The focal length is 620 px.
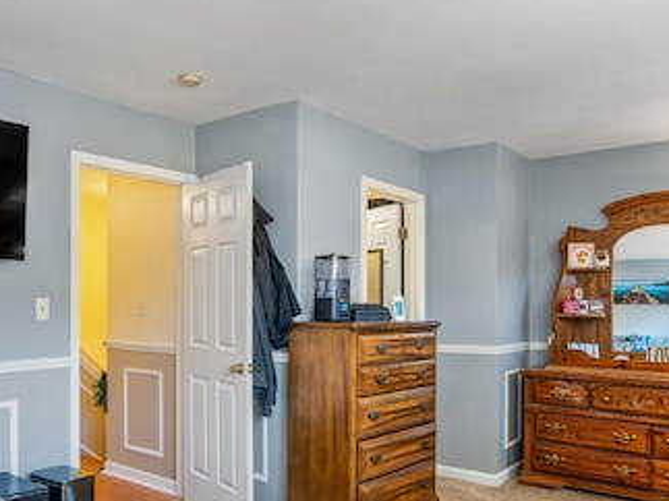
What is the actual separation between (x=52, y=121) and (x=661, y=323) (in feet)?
13.1

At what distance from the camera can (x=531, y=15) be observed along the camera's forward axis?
257cm

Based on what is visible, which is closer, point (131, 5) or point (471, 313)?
point (131, 5)

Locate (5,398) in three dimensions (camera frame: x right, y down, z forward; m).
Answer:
(-1.58, 0.71, 2.83)

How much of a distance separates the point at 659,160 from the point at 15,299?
4.15m

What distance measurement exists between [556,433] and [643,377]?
65cm

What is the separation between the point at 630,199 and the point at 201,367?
10.3ft

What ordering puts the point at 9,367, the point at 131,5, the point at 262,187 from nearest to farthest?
1. the point at 131,5
2. the point at 9,367
3. the point at 262,187

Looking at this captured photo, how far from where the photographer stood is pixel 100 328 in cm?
523

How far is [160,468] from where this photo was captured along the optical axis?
4.00 metres

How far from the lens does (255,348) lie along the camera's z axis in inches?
131

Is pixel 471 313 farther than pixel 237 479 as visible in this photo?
Yes

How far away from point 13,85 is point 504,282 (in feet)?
10.8

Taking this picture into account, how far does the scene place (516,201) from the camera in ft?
15.7

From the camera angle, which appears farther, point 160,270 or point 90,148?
point 160,270

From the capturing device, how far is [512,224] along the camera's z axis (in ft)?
15.4

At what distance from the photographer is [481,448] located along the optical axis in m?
4.34

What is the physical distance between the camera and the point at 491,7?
2495 mm

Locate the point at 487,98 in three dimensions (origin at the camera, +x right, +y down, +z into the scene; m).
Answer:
(0.81, -0.80, 3.53)

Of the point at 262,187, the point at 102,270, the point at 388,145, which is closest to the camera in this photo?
the point at 262,187

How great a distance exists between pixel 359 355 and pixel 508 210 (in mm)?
2056

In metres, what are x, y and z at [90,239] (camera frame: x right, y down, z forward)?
(-2.14, -0.09, 5.34)

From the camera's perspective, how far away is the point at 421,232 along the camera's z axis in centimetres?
466
